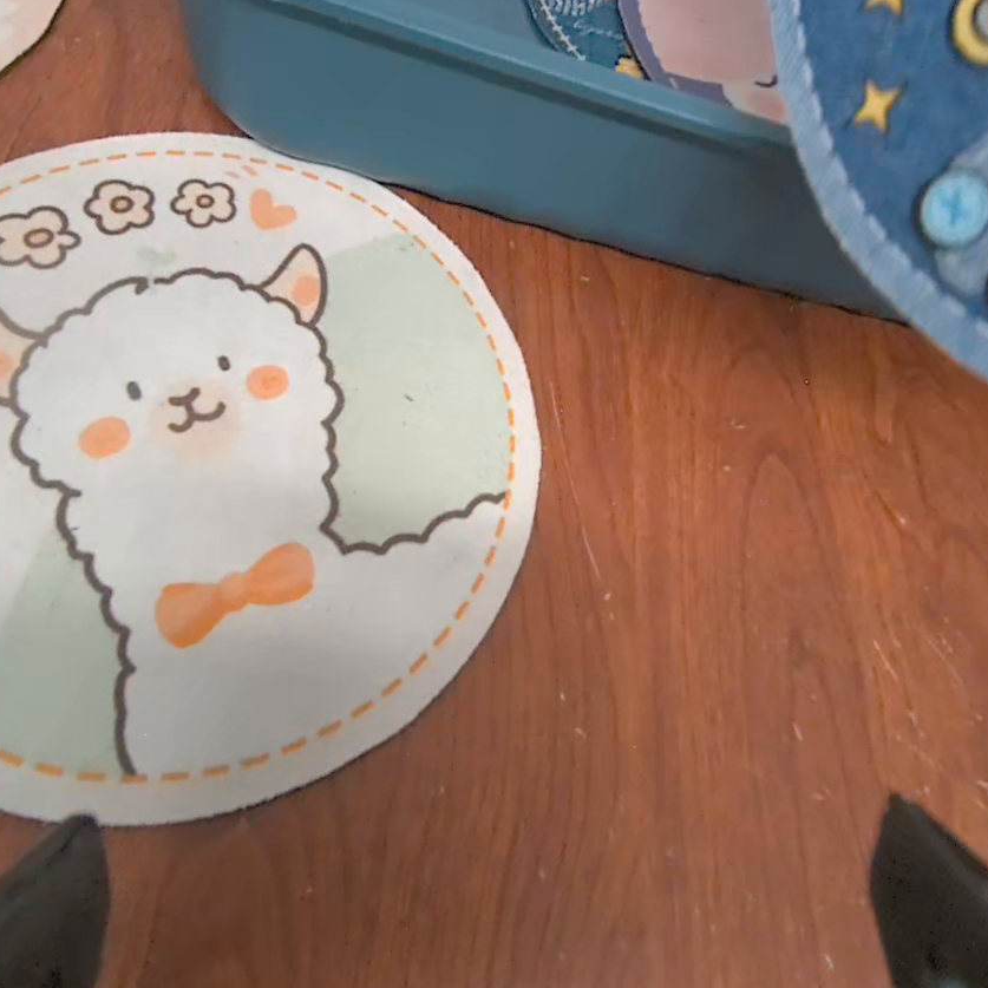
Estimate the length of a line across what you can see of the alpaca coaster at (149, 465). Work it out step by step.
Actual span ≈ 17.0 cm
Opposite edges: (85, 143), (207, 813)
Span in the image = √((207 − 85)² + (813 − 143)²) = 681 px
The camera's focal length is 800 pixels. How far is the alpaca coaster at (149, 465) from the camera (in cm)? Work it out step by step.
Distance = focal length × actual span ÷ span in the image = 800 × 17.0 ÷ 681 = 20.0 cm
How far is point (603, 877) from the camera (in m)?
0.174
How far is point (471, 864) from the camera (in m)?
0.168
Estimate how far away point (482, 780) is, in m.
0.177
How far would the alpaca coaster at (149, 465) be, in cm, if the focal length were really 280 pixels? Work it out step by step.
Distance = focal length × actual span ÷ span in the image = 280 × 17.0 ÷ 681 = 7.0 cm
